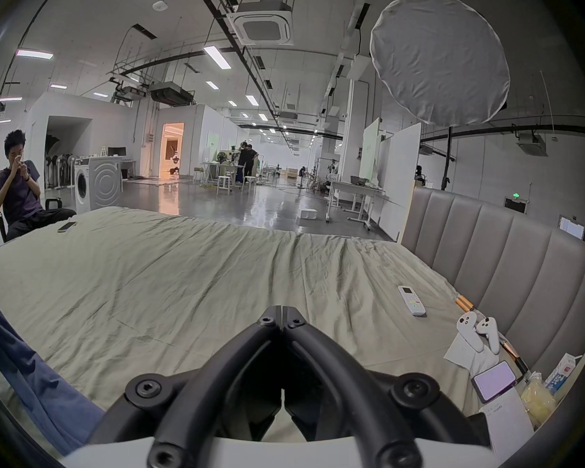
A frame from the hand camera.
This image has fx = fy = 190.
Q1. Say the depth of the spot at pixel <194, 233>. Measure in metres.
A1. 0.785 metres.

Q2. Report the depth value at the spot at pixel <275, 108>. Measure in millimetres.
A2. 6792 millimetres.

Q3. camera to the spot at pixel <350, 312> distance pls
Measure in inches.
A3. 17.7 inches.

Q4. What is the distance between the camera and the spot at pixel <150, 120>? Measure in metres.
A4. 5.113 metres.

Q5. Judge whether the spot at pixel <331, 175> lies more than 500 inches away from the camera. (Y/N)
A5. N.

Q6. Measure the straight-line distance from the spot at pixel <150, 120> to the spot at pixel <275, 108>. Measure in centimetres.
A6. 503.8 centimetres.

